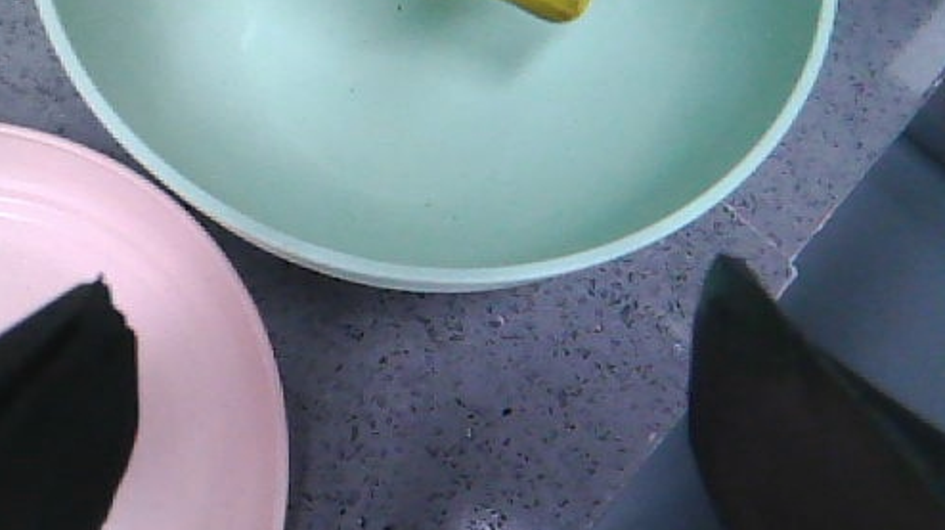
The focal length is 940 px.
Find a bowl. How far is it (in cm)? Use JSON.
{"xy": [440, 136], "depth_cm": 29.2}
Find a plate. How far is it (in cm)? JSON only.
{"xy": [2, 253], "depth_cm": 27.1}
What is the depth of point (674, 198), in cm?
22.2
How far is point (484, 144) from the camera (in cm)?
29.0
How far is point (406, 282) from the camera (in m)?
0.193
